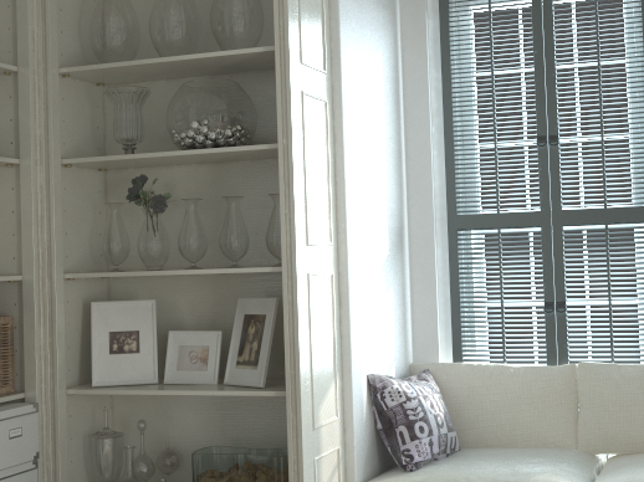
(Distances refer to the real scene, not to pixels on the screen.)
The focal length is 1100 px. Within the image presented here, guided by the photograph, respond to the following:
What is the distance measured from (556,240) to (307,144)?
1272 mm

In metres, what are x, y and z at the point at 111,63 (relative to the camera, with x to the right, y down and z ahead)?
(-0.74, -0.62, 3.86)

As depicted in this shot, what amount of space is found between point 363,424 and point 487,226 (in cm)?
103

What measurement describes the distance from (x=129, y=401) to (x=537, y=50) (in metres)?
2.14

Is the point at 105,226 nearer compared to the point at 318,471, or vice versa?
the point at 318,471

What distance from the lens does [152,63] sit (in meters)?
3.82

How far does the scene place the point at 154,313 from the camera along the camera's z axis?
13.2ft

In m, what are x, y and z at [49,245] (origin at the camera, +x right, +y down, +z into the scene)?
(-0.96, 0.01, 3.90)

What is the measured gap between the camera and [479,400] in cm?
441

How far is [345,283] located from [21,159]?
3.99 ft

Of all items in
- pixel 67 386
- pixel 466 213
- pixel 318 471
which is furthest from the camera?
pixel 466 213

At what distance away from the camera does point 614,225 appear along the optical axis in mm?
4449

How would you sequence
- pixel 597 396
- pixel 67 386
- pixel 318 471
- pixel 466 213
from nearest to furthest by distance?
pixel 318 471 → pixel 67 386 → pixel 597 396 → pixel 466 213

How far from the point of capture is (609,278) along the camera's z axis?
4.35 meters

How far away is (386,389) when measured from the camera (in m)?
4.10

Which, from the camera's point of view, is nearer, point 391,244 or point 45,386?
point 45,386

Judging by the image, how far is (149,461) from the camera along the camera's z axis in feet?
13.3

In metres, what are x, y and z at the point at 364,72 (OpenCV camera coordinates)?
(0.16, -0.64, 4.19)

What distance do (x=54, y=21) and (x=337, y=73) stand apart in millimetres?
1026

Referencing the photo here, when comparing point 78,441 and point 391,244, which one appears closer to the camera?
point 78,441

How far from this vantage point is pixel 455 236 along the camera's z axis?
458 centimetres

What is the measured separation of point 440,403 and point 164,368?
107cm

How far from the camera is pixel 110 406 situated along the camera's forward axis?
423 centimetres
